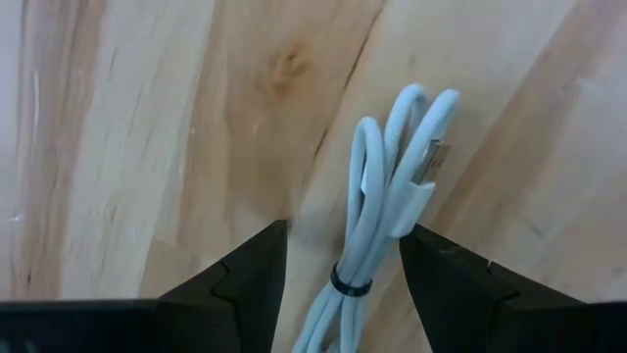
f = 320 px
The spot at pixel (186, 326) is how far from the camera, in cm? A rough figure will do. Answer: It's roughly 4 centimeters from the lens.
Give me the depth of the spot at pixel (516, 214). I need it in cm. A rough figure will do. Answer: The camera is 11 centimeters from the spot at pixel (516, 214).
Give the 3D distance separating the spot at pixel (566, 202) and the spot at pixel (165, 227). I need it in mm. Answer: roughly 133 millimeters
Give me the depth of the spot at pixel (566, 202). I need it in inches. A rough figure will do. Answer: About 4 inches.
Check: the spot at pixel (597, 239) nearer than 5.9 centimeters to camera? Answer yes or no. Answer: No.
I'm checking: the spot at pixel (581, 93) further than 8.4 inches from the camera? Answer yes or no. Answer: No.
